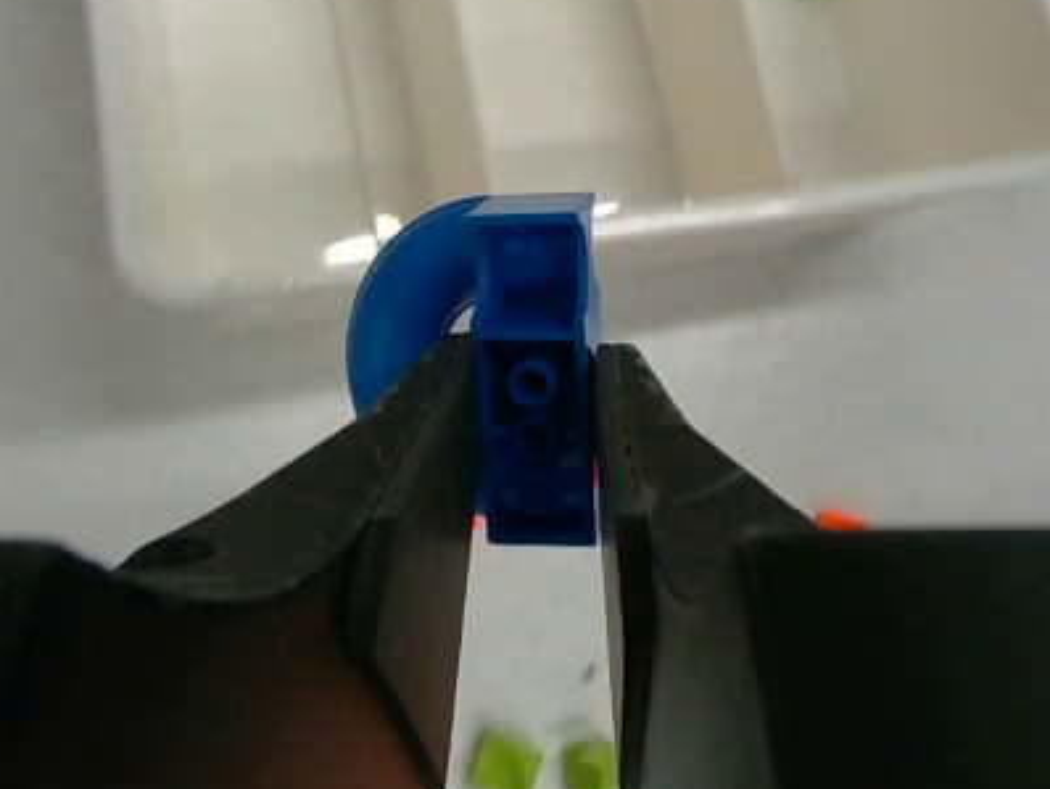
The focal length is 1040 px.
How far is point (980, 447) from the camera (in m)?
0.372
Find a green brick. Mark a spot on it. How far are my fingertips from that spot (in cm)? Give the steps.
Where the fingertips would meet: at (554, 362), depth ≈ 14.9 cm
Green brick: at (502, 774), depth ≈ 29.0 cm
Ahead = object depth − fingertip depth = 29.0 − 14.9 = 14.1 cm
Right of the fingertips ≈ -2.0 cm
Down from the fingertips ≈ 13.2 cm
Distance = √(ahead² + right² + down²) = √(14.1² + (-2.0)² + 13.2²) = 19.4 cm
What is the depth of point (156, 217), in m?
0.253
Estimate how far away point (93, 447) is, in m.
0.283
